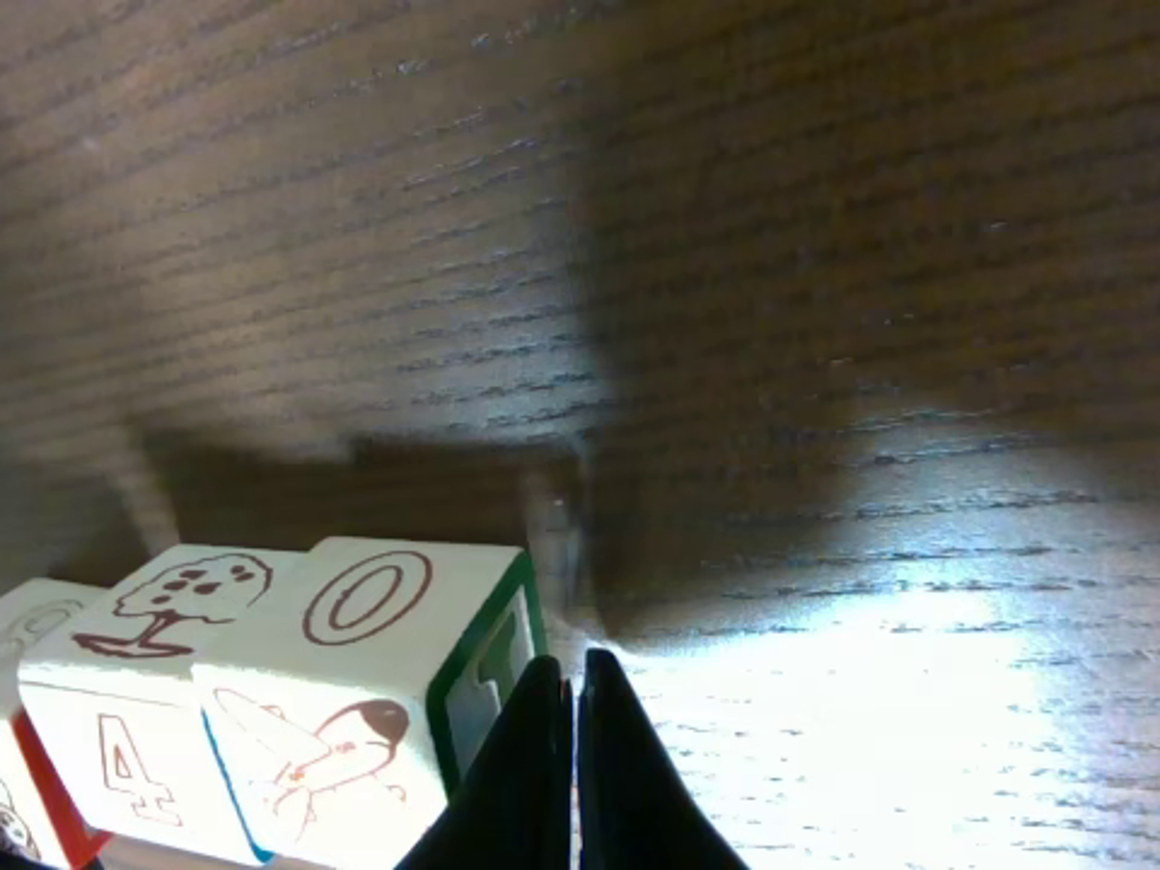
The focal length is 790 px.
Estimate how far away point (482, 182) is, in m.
0.086
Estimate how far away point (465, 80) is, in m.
0.083
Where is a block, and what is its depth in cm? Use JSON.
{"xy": [358, 677], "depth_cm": 8.2}
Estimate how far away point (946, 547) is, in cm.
8.5
